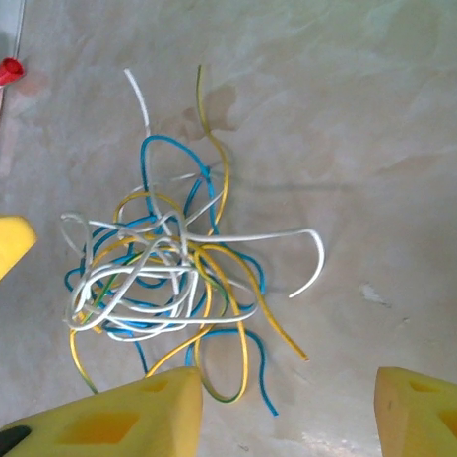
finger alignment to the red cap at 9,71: left 0.262 metres; up 0.059 metres
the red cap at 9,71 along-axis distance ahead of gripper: 0.329 metres
